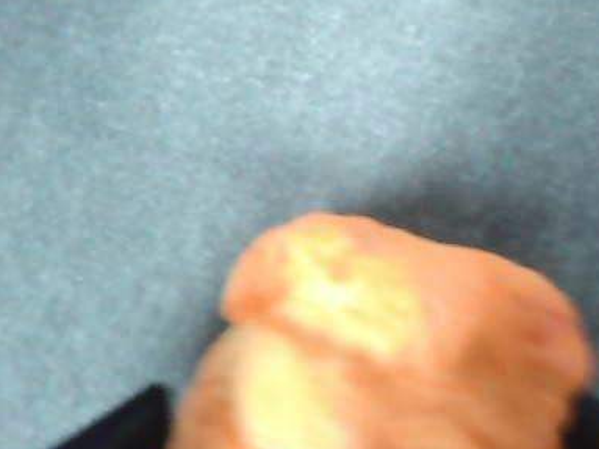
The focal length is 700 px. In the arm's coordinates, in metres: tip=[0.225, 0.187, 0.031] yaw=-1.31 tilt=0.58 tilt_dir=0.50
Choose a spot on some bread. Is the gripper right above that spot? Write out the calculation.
Bread: at (377, 334)
Spot straight below the gripper: (363, 405)
Error right in the picture ≈ 0.006 m
Error up in the picture ≈ 0.011 m
Picture right, in the arm's axes = (cos(yaw), sin(yaw)) = (cos(-1.31), sin(-1.31)) = (0.258, -0.966)
Picture up, in the arm's axes = (-sin(yaw), cos(yaw)) = (0.966, 0.258)
Move = error right × picture right + error up × picture up = 0.006 × (0.258, -0.966) + 0.011 × (0.966, 0.258) = (0.012, -0.003) m
Goal = tip + move = (0.225, 0.187) + (0.012, -0.003) = (0.237, 0.184) m
Length of the move = √(0.012² + (-0.003)²) = 0.012 m
Lined up (within 0.02 m)? 0.012 < 0.02, so yes
